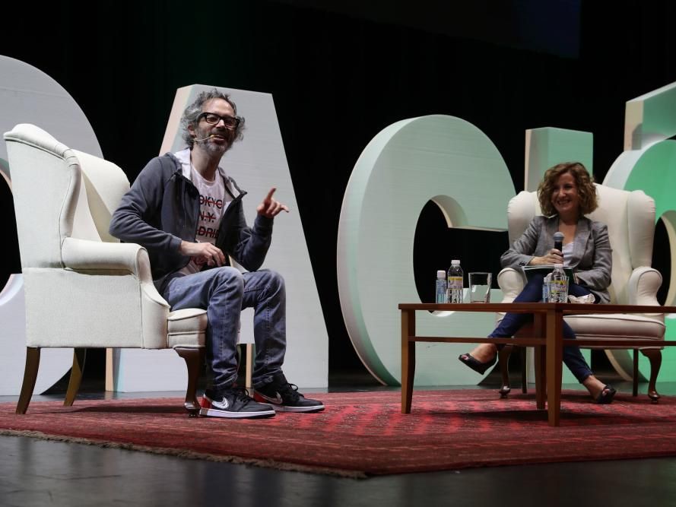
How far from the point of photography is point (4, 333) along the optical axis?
4510 mm

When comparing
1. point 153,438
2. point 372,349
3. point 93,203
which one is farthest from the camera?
point 372,349

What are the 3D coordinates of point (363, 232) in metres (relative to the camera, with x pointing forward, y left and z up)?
(5.38, -0.13, 0.11)

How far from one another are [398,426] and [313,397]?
139 centimetres

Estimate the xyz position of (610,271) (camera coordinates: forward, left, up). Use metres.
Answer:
(4.46, -1.19, -0.08)

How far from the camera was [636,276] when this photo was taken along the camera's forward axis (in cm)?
467

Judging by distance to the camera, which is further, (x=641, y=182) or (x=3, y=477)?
(x=641, y=182)

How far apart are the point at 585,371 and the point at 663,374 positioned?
266cm

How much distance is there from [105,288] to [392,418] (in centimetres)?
103

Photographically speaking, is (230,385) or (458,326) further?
(458,326)

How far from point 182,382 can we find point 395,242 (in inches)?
55.7

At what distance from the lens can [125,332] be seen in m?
3.26

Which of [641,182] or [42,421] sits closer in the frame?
[42,421]

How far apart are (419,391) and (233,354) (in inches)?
71.2

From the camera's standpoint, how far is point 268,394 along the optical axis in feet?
11.7

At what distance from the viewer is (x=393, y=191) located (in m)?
5.54

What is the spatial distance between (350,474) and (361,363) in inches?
226

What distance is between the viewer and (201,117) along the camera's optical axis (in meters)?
3.57

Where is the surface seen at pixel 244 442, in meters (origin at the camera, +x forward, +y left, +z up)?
(2.44, 0.22, -0.45)

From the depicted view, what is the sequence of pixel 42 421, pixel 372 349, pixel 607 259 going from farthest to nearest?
1. pixel 372 349
2. pixel 607 259
3. pixel 42 421

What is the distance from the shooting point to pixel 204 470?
6.89 feet

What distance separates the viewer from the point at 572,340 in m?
3.32

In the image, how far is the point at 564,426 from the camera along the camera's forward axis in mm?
3266
